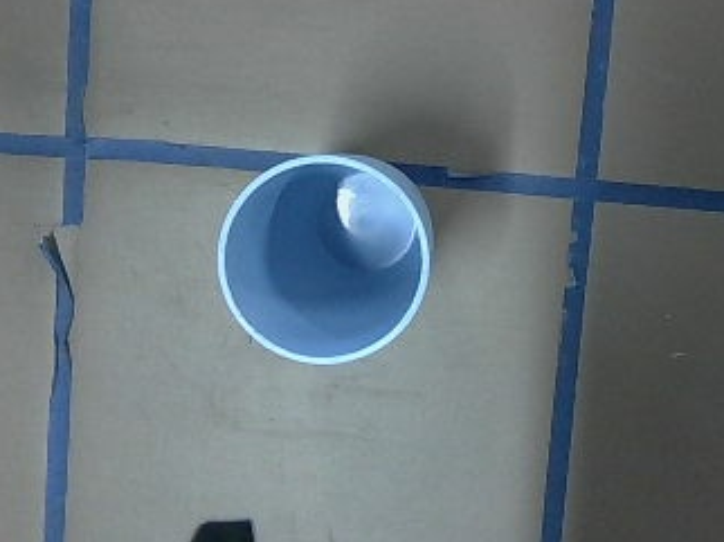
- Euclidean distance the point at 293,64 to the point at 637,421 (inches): 9.1
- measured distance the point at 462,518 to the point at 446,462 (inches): 1.1
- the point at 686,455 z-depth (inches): 19.2
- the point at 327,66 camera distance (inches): 18.9
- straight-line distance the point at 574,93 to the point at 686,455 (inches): 7.0
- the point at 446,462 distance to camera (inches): 19.9
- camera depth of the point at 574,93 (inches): 18.3
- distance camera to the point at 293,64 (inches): 19.0
